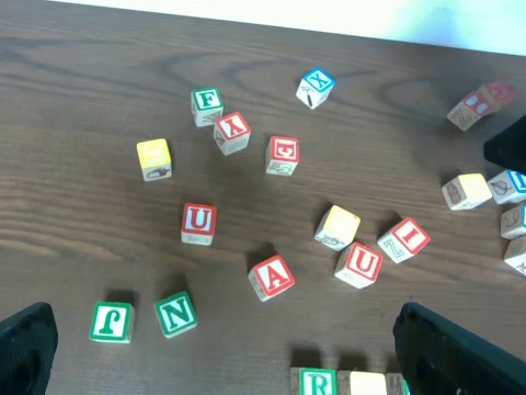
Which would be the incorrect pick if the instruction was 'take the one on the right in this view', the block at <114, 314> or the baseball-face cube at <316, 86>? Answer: the block
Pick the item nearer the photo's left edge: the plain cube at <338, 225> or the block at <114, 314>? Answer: the block
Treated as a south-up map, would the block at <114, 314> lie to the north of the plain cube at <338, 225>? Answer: yes
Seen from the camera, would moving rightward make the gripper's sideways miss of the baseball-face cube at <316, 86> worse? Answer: no
